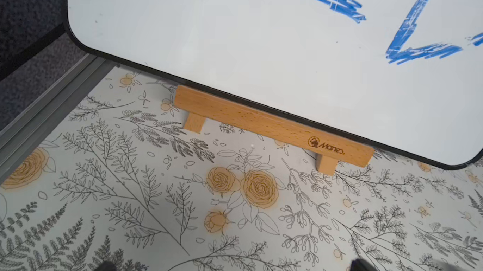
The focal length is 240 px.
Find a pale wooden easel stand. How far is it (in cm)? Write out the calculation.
Pixel: (336, 149)
Opposite edges: (173, 104), (365, 165)
Apparent span = √((365 − 173)² + (165 − 104)²) = 201 px
Physical span ≈ 19.1 cm
Distance from the camera = focal length × physical span ÷ apparent span = 240 × 19.1 ÷ 201 = 22.8 cm
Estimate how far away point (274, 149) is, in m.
0.276
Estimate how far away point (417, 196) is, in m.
0.283
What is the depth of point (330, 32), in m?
0.201
